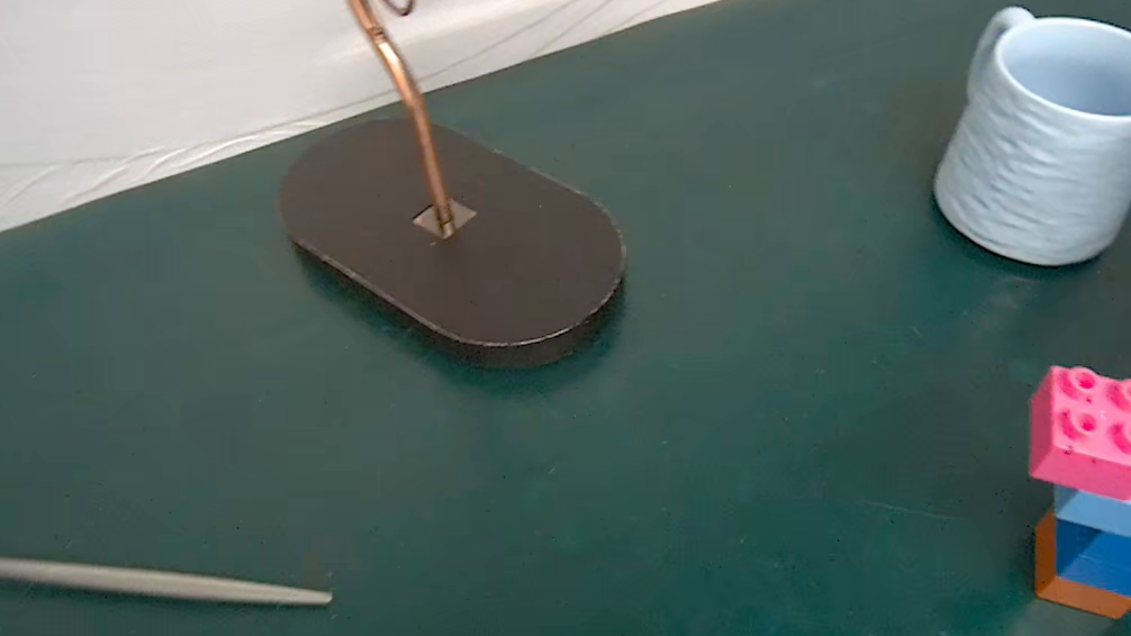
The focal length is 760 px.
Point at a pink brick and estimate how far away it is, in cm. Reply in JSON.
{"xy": [1093, 433], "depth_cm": 23.8}
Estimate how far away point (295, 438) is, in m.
0.358
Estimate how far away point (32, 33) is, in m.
0.413
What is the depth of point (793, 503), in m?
0.335
